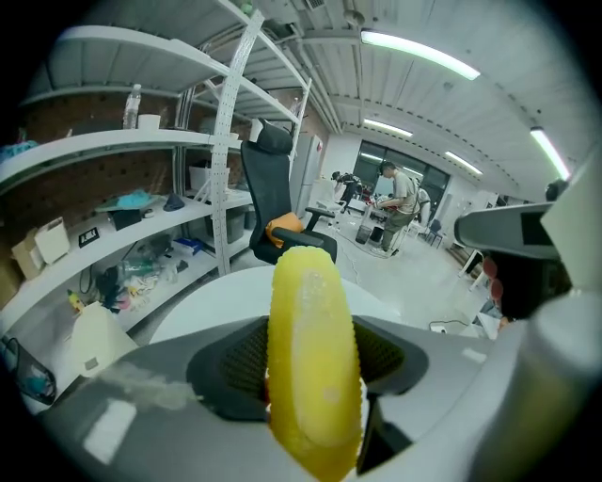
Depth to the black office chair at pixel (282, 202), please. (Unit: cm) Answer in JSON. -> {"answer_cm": 94.9}
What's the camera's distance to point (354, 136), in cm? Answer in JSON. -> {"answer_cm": 363.7}
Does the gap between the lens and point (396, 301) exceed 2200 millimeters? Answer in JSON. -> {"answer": false}
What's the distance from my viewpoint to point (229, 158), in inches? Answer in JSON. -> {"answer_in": 53.3}
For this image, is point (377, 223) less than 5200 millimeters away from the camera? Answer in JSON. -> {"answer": true}
